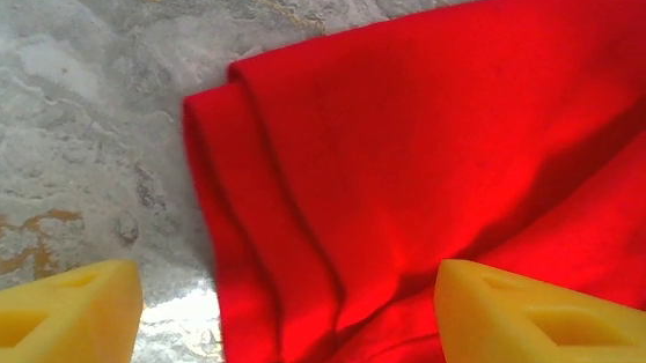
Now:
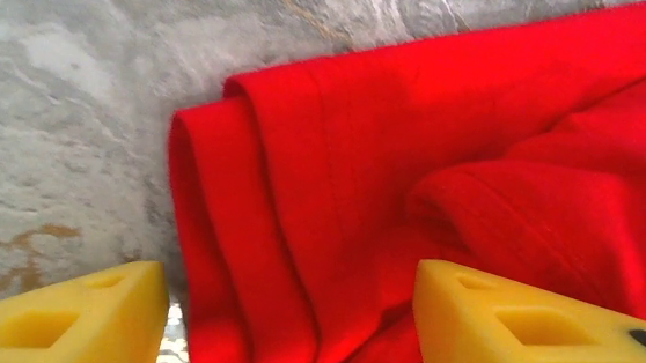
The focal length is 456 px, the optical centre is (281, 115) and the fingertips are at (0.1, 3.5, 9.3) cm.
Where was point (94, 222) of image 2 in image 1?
[93, 206]
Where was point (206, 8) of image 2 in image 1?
[178, 9]
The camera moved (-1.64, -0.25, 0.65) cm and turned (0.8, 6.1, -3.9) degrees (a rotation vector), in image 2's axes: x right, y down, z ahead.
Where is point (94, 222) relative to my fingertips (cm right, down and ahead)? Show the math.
In image 1: (93, 206)
Lens distortion: small
Without the rotation = (93, 206) rotated by (-0.8, -6.1, 3.9) degrees = (26, 202)
Parallax in x = 26 − 94 = -68 px
Pixels from centre = 26 − 281 = -255 px
Depth = (focal length × move right − pixels from centre × move ahead) / parallax = (456 × (-1.64) − (-255) × 0.65) / (-68) = (-747.84 − (-165.75)) / (-68) = -582.09 / (-68) = 8.6 cm
Right of the camera = (x − centre x) × depth / focal length = (94 − 281) × 8.6 / 456 = -3.5 cm
Down from the camera = (y − centre y) × depth / focal length = (222 − 115) × 8.6 / 456 = 2.0 cm
From the fingertips = (right, down, depth) − fingertips = (-3.5, 2.0, 8.6) − (0.1, 3.5, 9.3) = (-3.6, -1.5, -0.7) cm
Would closing now pinch that exact spot? maybe
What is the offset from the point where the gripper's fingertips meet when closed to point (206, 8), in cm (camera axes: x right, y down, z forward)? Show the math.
In image 1: (178, 9)
Lens distortion: small
Without the rotation = (178, 9) rotated by (-0.8, -6.1, 3.9) degrees = (134, 4)
Parallax in x = 134 − 206 = -72 px
Pixels from centre = 134 − 281 = -147 px
Depth = (focal length × move right − pixels from centre × move ahead) / parallax = (456 × (-1.64) − (-147) × 0.65) / (-72) = (-747.84 − (-95.55)) / (-72) = -652.29 / (-72) = 9.1 cm
Right of the camera = (x − centre x) × depth / focal length = (206 − 281) × 9.1 / 456 = -1.5 cm
Down from the camera = (y − centre y) × depth / focal length = (8 − 115) × 9.1 / 456 = -2.1 cm
From the fingertips = (right, down, depth) − fingertips = (-1.5, -2.1, 9.1) − (0.1, 3.5, 9.3) = (-1.6, -5.6, -0.2) cm
Would closing now pinch that exact spot? no
